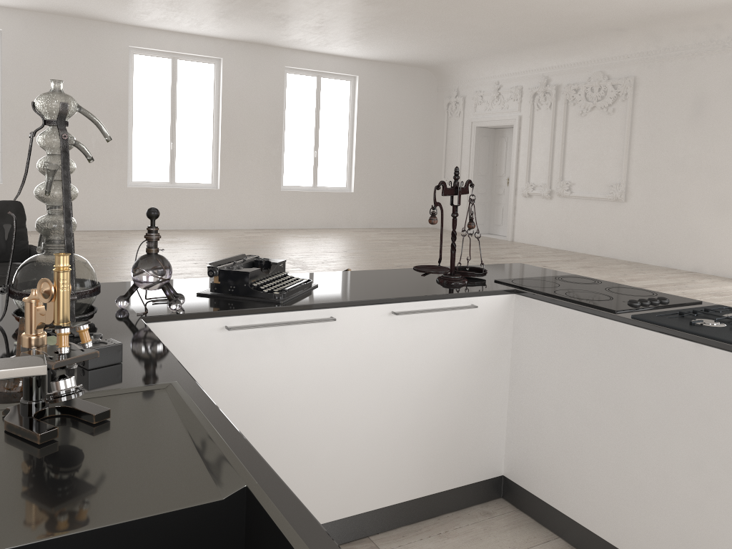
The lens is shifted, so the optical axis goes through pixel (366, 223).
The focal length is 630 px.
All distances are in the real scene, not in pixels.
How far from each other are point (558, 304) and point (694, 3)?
26.4 ft

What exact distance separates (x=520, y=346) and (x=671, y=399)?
0.66 m

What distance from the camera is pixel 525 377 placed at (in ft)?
8.23

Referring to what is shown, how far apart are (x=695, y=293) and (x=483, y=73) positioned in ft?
24.5

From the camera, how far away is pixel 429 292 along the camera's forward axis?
2410 mm

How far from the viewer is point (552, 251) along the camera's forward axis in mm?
11564

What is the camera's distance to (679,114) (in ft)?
32.6

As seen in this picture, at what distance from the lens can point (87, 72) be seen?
11.5 m

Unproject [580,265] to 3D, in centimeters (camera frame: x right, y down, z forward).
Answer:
(335, 65, 990)

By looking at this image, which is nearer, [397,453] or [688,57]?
[397,453]

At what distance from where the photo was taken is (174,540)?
843mm

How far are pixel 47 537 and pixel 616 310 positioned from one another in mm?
1896

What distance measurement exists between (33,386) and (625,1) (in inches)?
368

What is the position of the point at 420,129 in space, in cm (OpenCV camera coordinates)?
(132, -227, 1521)

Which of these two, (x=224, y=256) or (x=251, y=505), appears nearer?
(x=251, y=505)

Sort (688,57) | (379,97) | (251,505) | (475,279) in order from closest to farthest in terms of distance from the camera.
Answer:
(251,505)
(475,279)
(688,57)
(379,97)

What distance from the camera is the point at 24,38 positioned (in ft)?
35.8

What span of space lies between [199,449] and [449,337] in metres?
1.52

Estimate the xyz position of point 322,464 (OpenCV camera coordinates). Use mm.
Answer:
(-152, 829, 2181)

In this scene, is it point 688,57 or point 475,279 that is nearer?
point 475,279

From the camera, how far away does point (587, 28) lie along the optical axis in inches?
408

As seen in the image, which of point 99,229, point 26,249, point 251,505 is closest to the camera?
point 251,505

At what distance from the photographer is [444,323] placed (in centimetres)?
239
